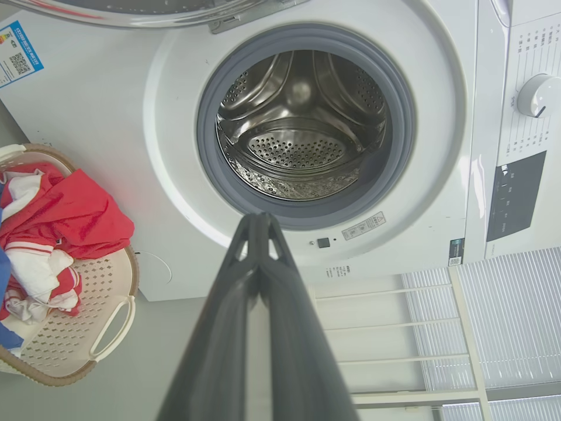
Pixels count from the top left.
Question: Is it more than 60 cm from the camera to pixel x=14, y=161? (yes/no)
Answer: no

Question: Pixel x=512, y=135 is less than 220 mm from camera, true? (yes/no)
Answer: no

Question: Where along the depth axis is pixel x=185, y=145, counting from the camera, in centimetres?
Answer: Around 47.8 cm.

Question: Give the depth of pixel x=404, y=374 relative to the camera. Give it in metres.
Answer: It's 2.143 m away.

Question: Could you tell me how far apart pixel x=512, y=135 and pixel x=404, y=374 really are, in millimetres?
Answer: About 2248 mm, straight-line.

